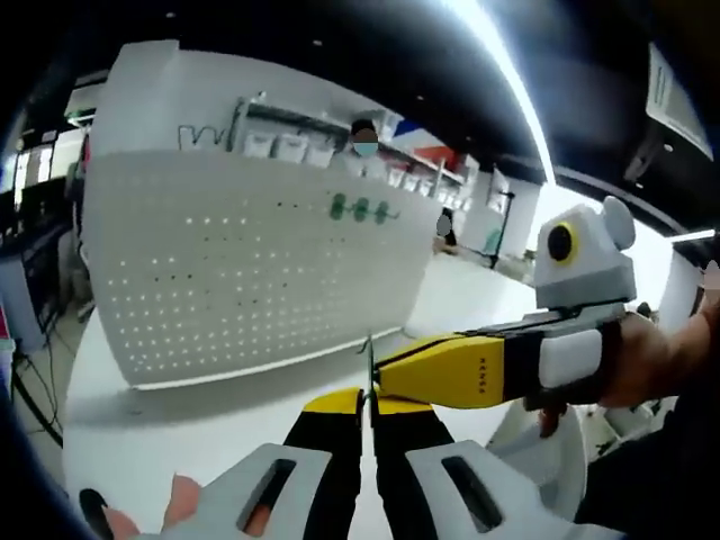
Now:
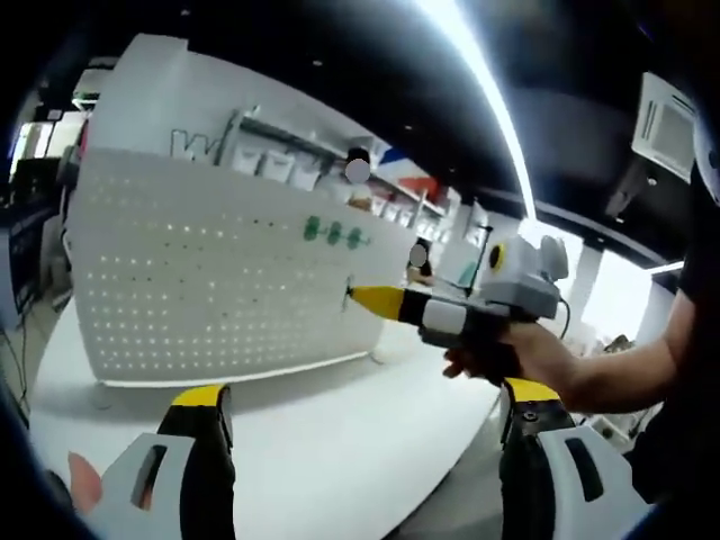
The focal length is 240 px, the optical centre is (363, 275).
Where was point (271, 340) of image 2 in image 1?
[304, 323]
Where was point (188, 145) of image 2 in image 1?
[196, 139]
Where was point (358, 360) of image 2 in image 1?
[389, 336]
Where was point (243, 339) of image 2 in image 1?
[275, 325]
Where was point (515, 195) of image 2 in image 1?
[534, 161]
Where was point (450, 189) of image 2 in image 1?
[468, 157]
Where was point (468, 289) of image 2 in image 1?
[493, 257]
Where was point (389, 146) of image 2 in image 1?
[402, 118]
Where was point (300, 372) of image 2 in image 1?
[335, 353]
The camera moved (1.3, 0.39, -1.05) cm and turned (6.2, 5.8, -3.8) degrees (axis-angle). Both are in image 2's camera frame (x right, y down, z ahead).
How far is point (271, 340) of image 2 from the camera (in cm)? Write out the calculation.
In image 1: (304, 323)
Lens distortion: too large to triangulate
Depth ≈ 42.1 cm
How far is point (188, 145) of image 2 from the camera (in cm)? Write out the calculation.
In image 1: (196, 139)
Lens distortion: too large to triangulate
Depth ≈ 173.0 cm
